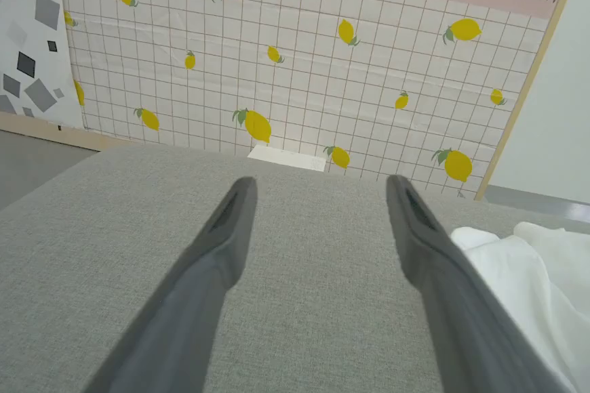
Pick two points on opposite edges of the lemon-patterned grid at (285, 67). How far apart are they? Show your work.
Real span ≈ 126.1 cm
Edge pixels: (68, 30), (511, 107)
Apparent span = √((511 − 68)² + (107 − 30)²) = 450 px
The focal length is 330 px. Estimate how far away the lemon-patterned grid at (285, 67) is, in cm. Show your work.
Distance = focal length × real span / apparent span = 330 × 126.1 / 450 = 92.5 cm
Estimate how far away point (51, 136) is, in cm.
114.6
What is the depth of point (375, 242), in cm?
33.5
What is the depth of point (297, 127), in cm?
99.0
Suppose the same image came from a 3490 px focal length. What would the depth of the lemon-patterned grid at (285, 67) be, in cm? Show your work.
Distance = focal length × real span / apparent span = 3490 × 126.1 / 450 = 978.0 cm
